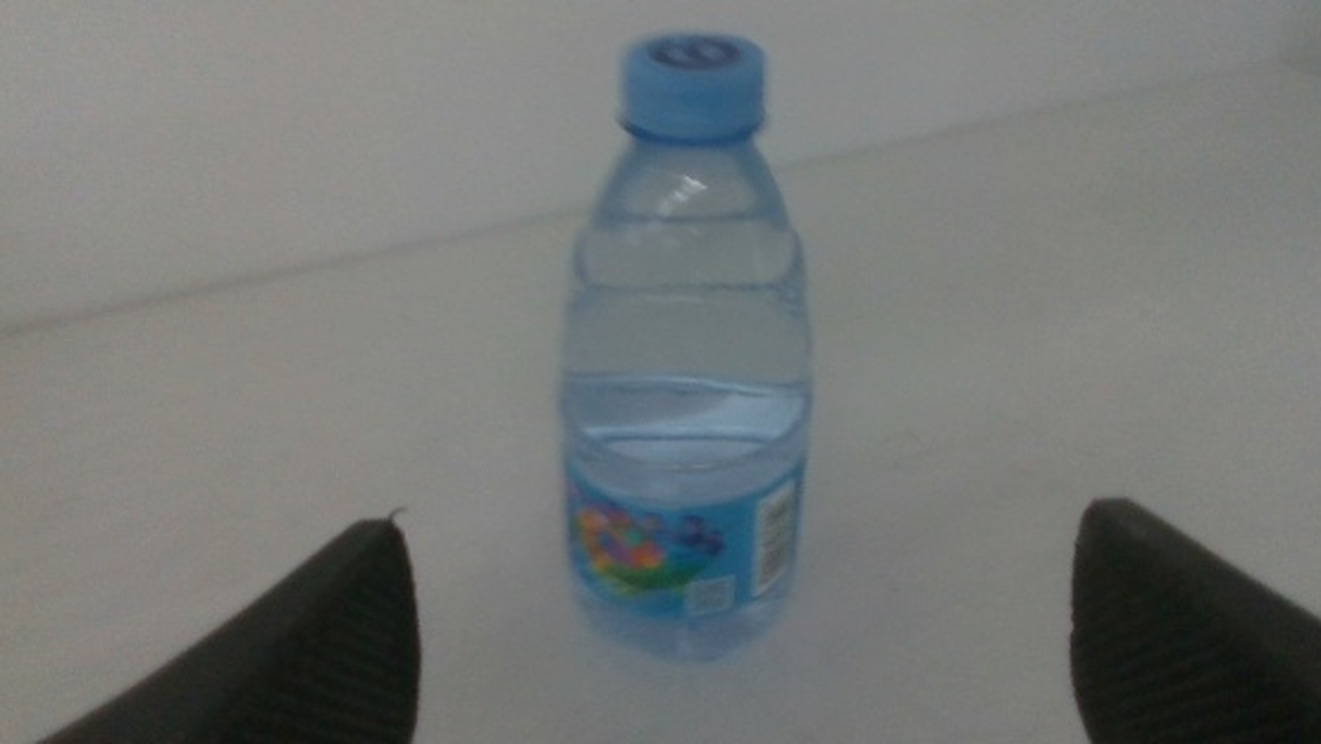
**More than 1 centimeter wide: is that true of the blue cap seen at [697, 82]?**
Yes

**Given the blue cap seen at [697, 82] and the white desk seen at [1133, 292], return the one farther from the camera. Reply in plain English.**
It's the white desk.

